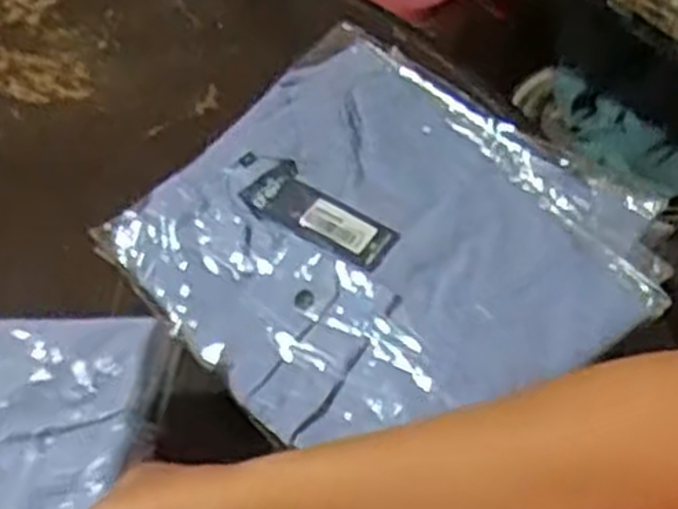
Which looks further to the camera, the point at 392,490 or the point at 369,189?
the point at 369,189

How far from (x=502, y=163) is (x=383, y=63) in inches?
5.47

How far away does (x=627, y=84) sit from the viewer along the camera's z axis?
1356 millimetres

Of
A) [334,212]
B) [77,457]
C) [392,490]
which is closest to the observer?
[392,490]

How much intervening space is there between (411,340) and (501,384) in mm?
66

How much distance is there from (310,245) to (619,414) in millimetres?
335

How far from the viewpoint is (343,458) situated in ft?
1.477

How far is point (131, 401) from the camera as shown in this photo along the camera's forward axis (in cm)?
57.0

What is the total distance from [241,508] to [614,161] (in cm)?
93.9

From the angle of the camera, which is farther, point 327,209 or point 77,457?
point 327,209

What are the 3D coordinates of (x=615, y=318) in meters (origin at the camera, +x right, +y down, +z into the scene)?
(0.190, 0.044, 0.653)

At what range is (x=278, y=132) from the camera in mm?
755

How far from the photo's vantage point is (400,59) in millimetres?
822

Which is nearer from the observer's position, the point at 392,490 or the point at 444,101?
the point at 392,490

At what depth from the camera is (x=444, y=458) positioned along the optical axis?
0.425 m

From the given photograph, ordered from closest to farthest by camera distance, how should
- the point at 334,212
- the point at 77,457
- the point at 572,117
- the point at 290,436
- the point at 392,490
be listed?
the point at 392,490, the point at 77,457, the point at 290,436, the point at 334,212, the point at 572,117

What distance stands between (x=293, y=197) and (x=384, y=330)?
128mm

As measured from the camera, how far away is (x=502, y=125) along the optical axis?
782 millimetres

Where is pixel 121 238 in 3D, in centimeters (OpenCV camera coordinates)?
(-15.4, -1.1, 71.7)

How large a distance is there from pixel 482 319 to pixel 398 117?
192mm

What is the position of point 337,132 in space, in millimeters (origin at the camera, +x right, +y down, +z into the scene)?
(0, -93, 754)

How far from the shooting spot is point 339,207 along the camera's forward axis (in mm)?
703

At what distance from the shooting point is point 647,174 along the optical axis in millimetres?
1255
